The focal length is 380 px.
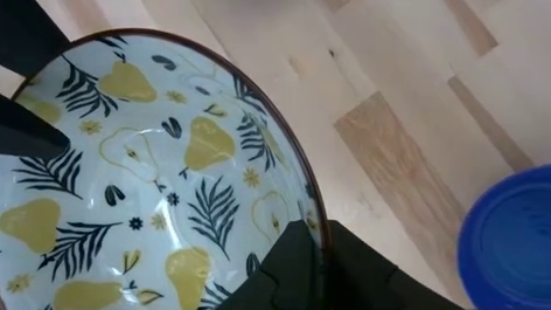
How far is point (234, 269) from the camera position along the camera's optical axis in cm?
15.6

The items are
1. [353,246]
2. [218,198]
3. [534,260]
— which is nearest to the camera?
[353,246]

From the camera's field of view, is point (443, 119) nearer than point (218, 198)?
No

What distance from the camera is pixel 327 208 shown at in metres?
0.336

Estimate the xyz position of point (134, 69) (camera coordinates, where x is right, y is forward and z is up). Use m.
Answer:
(-0.048, 0.132, 0.029)

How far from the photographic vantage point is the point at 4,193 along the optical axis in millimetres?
146

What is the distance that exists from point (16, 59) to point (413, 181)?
10.77 inches

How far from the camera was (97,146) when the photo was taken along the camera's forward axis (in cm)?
15.3

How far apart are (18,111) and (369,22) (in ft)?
0.911

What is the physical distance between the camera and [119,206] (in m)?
0.164

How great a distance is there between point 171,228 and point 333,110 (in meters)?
0.206

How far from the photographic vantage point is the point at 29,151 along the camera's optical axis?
133 millimetres

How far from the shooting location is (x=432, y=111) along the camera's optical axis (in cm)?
30.4

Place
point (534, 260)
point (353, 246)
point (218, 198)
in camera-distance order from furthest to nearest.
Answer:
point (534, 260)
point (218, 198)
point (353, 246)

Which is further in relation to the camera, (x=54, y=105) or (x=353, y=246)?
(x=54, y=105)

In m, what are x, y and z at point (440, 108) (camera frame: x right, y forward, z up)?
(0.133, 0.302, 0.037)

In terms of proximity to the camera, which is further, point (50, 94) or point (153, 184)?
point (153, 184)

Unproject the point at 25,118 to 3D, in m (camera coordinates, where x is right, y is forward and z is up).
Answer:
(-0.080, 0.123, 0.011)

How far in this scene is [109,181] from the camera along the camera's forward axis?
0.160 meters

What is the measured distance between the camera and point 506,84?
28.4 cm

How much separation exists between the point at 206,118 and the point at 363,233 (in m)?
0.223

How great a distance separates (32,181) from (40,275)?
37mm

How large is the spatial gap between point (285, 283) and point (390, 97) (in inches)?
10.88
